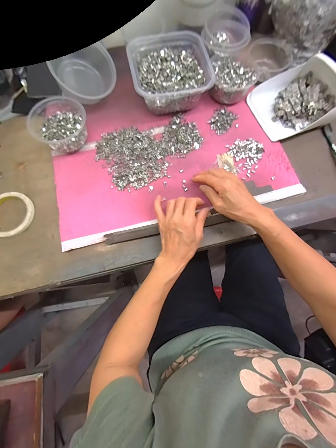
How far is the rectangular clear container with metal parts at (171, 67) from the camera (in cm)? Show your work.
Opposite edges: (163, 33), (181, 111)
True size ≈ 18.9 cm
Size in pixels = √((181 - 163)² + (111 - 33)²) = 80 px
Focal length ≈ 190 px
Distance from the camera = focal length × true size / size in pixels = 190 × 18.9 / 80 = 44.9 cm
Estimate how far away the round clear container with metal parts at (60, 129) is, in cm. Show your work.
Opposite edges: (26, 125), (86, 125)
True size ≈ 13.2 cm
Size in pixels = 86 - 26 = 60 px
Distance from the camera = focal length × true size / size in pixels = 190 × 13.2 / 60 = 41.8 cm
